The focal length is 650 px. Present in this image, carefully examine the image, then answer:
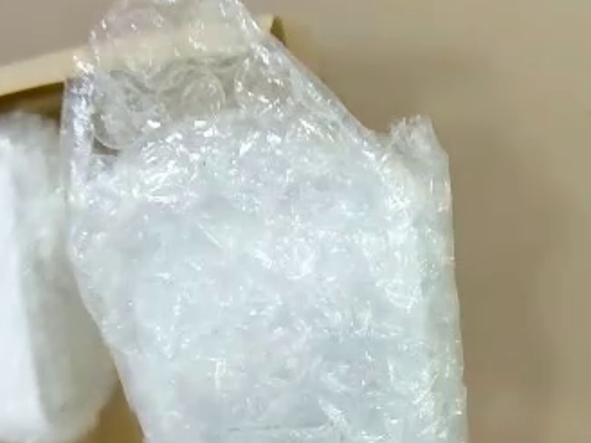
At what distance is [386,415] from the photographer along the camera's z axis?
0.106 meters

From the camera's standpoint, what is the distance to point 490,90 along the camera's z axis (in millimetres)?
314

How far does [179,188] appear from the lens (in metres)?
0.106

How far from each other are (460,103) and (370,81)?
0.151 ft

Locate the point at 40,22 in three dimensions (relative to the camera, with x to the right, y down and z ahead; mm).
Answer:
(-148, -119, 354)

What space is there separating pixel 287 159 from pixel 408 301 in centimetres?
3.0

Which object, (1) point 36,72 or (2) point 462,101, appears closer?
(1) point 36,72

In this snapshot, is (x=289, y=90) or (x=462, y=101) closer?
(x=289, y=90)

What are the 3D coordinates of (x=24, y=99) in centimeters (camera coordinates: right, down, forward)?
(-12.3, -5.8, 28.0)

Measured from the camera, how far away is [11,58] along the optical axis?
1.176 ft

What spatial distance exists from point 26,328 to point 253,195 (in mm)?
209

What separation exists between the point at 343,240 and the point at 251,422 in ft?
0.114

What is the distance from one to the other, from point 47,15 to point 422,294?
327 millimetres

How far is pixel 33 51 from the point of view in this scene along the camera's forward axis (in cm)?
35.5

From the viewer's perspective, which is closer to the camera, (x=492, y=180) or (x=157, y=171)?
(x=157, y=171)

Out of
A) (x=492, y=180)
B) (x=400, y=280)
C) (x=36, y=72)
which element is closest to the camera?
(x=400, y=280)

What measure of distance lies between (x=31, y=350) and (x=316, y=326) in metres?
0.212

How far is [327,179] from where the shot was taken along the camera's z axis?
0.339ft

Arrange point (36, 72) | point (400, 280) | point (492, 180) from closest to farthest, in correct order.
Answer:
point (400, 280) → point (36, 72) → point (492, 180)

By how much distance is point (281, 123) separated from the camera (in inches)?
4.17

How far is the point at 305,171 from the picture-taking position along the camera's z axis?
10.4 centimetres

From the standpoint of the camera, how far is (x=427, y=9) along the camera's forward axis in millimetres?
317

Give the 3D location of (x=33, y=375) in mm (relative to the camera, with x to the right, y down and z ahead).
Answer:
(-119, 67, 275)
